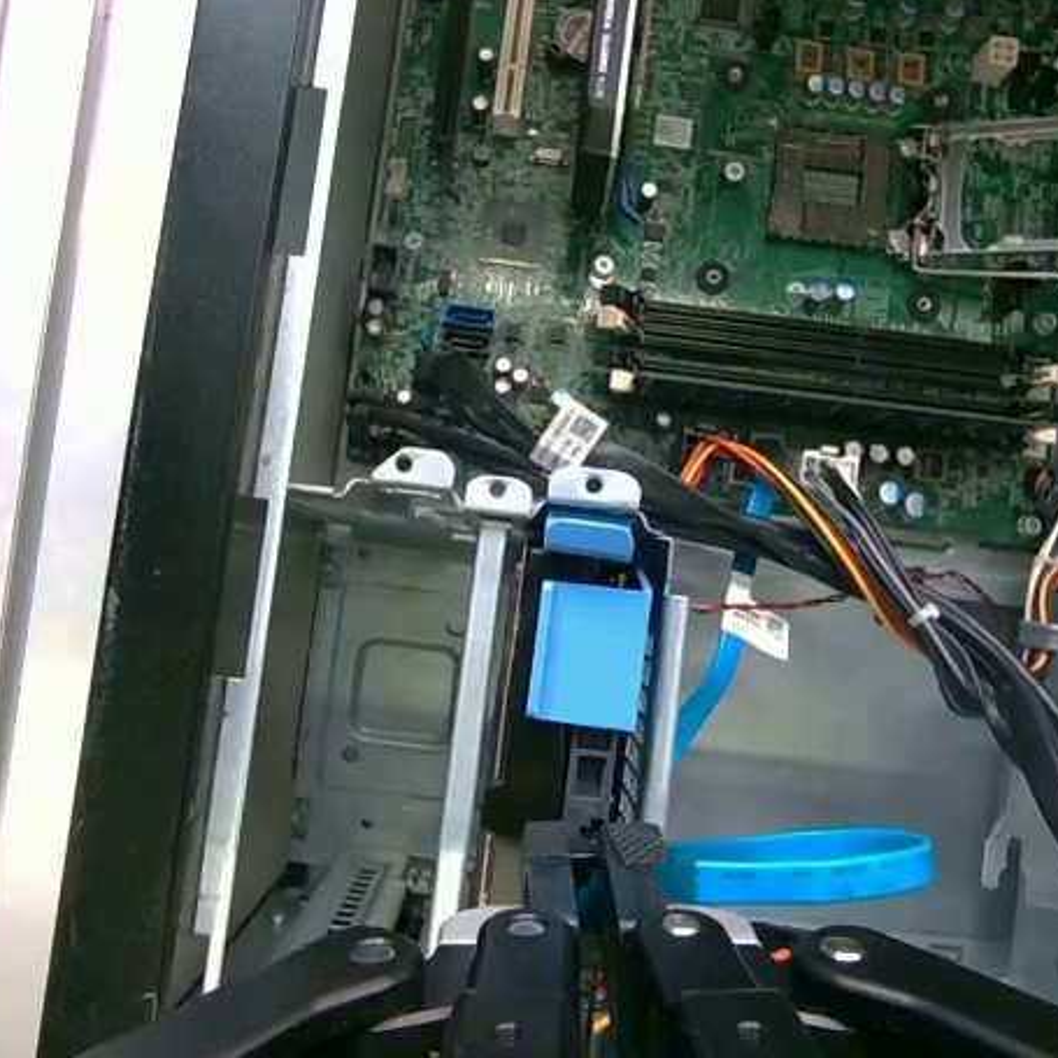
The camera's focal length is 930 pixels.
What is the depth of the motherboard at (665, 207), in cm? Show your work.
Actual size ≈ 22.8 cm
Edge pixels: (380, 180), (1051, 244)
Size in the image = sqrt((1051 - 380)^2 + (244 - 180)^2) = 674 px
Depth = focal length * actual size / size in the image = 930 * 22.8 / 674 = 31.5 cm
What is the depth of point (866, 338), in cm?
31.4
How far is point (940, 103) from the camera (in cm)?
32.6
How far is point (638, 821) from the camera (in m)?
0.17
